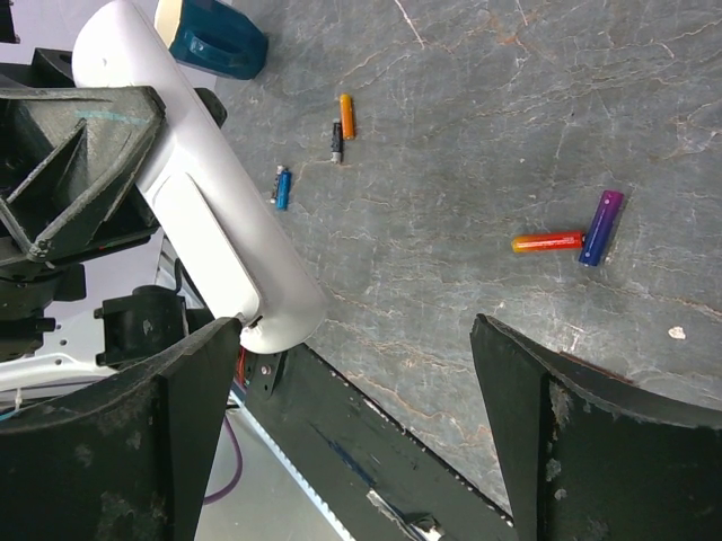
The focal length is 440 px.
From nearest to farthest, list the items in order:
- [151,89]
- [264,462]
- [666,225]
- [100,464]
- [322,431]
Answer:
1. [100,464]
2. [151,89]
3. [666,225]
4. [322,431]
5. [264,462]

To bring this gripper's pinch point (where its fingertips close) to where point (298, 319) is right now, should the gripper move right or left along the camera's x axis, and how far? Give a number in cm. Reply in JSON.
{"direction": "left", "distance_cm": 2.0}

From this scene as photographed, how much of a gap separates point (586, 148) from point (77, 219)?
0.266m

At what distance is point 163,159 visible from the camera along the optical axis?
15.8 cm

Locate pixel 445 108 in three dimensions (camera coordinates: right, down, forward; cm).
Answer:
(6.6, -12.5, 33.9)

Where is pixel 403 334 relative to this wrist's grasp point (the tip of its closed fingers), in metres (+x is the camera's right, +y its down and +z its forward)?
(0.038, 0.033, 0.208)

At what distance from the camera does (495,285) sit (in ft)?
0.983

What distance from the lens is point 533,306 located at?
280 mm

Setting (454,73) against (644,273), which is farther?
(454,73)

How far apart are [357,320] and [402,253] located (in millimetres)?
78

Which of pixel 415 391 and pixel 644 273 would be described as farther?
pixel 415 391

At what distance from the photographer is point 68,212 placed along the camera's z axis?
0.161 m

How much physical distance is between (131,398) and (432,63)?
344 mm

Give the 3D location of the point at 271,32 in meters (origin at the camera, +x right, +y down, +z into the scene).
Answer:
(-0.107, -0.293, 0.536)

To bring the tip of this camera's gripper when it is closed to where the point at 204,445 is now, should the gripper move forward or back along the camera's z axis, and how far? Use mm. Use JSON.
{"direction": "back", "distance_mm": 31}

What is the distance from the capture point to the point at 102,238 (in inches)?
7.66

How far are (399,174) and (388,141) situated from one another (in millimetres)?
34

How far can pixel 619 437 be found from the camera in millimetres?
67

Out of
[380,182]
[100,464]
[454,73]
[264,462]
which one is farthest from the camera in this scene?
[264,462]

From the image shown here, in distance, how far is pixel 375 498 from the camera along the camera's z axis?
0.363 metres

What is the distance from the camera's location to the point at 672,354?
0.737 feet

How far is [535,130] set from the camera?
28.5cm

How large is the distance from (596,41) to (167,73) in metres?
0.244

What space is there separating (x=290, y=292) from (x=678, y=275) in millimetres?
201

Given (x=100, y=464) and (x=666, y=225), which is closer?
(x=100, y=464)

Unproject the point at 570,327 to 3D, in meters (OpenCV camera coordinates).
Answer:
(0.126, 0.034, 0.262)

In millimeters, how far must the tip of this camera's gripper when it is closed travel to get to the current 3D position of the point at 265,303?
32
